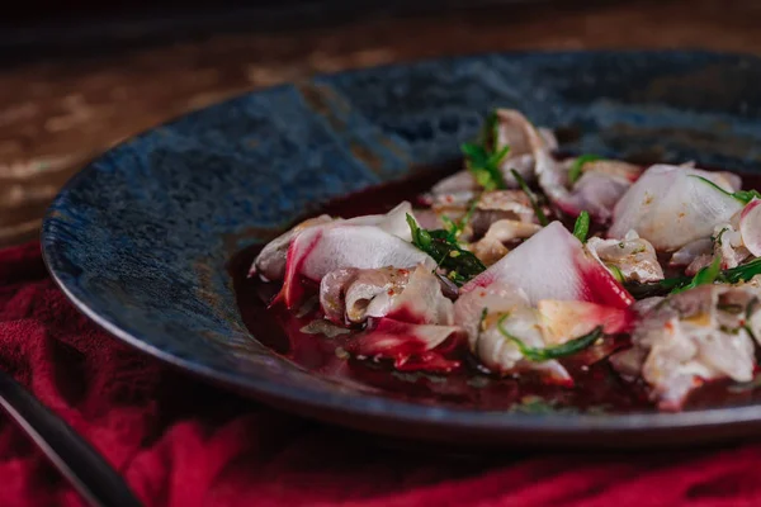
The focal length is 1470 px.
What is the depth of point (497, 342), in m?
0.353
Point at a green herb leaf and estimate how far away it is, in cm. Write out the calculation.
Position in the image: (552, 350)
Edges: (500, 332), (600, 337)
Span in pixels = sqrt((600 - 500)^2 + (337 - 332)^2) = 100 px
Physical span ≈ 2.4 cm
Distance from the camera = focal length * physical span / span in pixels = 1470 * 2.4 / 100 = 35.3 cm
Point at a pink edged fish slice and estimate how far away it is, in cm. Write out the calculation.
Position in the image: (554, 271)
Edges: (463, 285), (630, 295)
Span in pixels = sqrt((630 - 463)^2 + (295 - 285)^2) = 167 px
Physical span ≈ 4.4 cm
Distance from the camera = focal length * physical span / span in pixels = 1470 * 4.4 / 167 = 38.7 cm
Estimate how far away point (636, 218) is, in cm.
43.4
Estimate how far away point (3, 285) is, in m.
0.444
